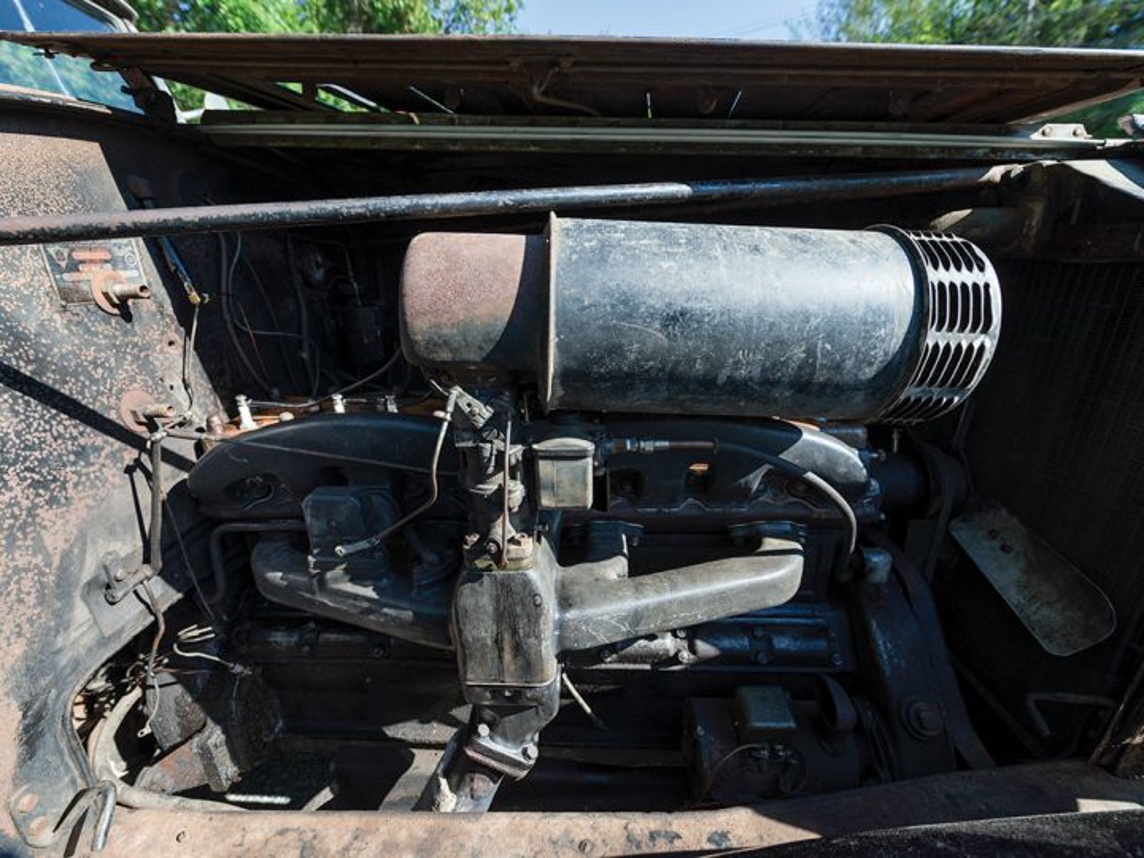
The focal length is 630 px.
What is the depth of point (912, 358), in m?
0.527
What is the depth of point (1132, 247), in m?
0.658
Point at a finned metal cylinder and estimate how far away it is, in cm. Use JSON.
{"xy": [707, 316], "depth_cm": 50.6}
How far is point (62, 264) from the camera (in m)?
0.641
